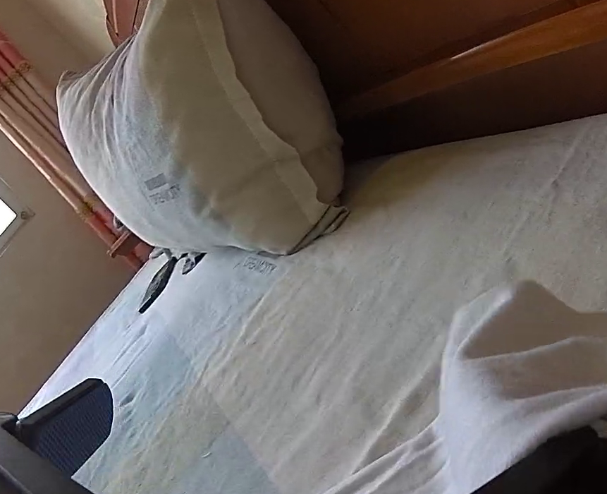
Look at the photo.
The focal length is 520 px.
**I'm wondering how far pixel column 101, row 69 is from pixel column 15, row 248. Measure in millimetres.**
Looks like 1777 mm.

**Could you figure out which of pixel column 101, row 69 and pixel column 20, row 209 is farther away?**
It's pixel column 20, row 209.

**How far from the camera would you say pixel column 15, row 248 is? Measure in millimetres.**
Its depth is about 2173 mm.

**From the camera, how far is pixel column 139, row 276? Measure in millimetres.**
Somewhere near 1365 mm.

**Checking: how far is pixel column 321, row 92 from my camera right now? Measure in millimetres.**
Estimated at 531 mm.

